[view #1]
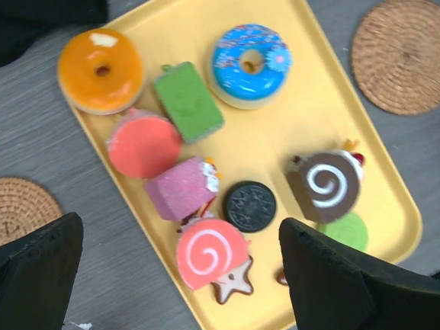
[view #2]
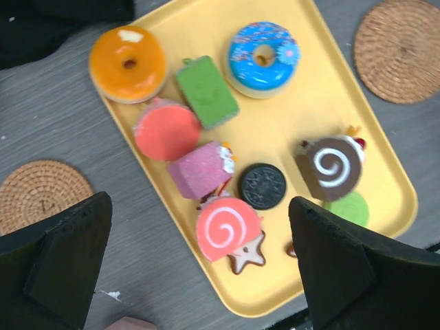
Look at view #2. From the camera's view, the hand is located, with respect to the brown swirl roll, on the left.
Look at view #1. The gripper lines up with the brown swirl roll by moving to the right.
